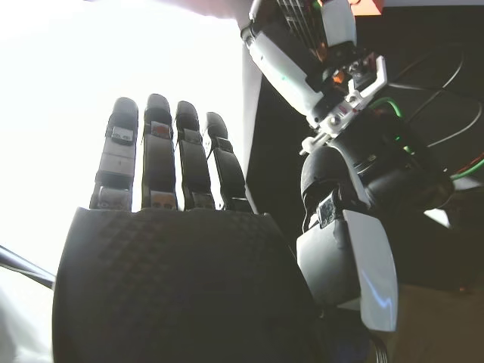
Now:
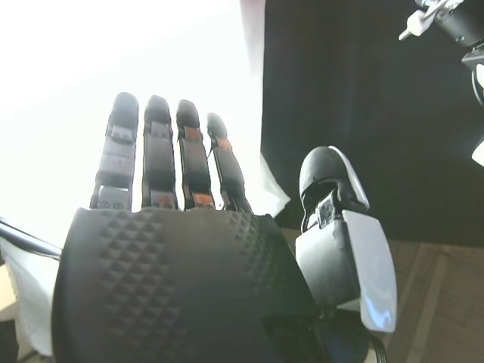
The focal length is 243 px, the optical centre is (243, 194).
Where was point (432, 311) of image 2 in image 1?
[391, 348]
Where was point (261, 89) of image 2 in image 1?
[253, 123]
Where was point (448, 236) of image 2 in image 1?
[411, 278]
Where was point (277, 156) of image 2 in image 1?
[261, 187]
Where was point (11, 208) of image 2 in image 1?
out of view
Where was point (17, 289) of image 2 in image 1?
out of view
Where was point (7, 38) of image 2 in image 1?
[18, 45]
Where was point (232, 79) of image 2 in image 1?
[228, 111]
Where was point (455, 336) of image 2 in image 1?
out of view
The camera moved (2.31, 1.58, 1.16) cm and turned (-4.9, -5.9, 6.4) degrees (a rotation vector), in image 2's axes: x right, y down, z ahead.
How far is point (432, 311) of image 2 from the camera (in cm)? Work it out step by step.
In image 1: (391, 348)
Lens distortion: too large to triangulate
Depth by eye ≈ 158.3 cm
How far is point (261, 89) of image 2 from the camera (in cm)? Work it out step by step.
In image 1: (253, 123)
Lens distortion: small
With the camera's turn undone = (253, 123) rotated by (4.9, 5.9, -6.4) degrees = (269, 97)
Parallax in x = 269 - 261 = 8 px, too small to triangulate
Depth by eye ≈ 62.1 cm
